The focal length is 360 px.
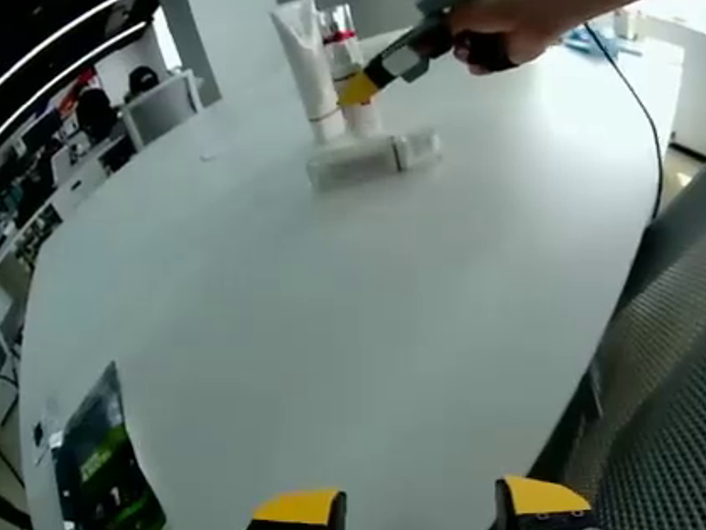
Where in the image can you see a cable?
(654,130)

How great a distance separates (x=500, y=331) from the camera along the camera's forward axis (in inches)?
6.87

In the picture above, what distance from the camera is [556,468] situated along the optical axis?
0.13m

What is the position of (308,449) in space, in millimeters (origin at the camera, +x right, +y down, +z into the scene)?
(-25, 88, 158)

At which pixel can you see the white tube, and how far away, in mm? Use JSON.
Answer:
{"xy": [304, 63], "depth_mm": 353}

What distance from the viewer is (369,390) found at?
6.79 inches

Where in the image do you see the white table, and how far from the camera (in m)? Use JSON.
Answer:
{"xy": [298, 321], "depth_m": 0.221}

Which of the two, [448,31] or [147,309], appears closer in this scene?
[448,31]

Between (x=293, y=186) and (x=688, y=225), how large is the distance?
35.0cm

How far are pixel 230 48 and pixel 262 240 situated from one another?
2.80 metres

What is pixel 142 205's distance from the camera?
1.665ft

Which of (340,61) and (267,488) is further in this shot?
(340,61)

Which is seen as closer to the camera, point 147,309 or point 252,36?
point 147,309

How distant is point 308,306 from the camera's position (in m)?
0.23

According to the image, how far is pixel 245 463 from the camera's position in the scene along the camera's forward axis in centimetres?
16.1

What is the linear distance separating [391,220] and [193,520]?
0.24m

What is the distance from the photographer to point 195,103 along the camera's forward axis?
1772mm

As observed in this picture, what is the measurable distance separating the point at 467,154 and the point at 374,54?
724 millimetres

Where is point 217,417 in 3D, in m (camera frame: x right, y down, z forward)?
(-0.083, 0.084, 0.186)

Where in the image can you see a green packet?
[103,481]

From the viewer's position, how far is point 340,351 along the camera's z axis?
0.640 feet
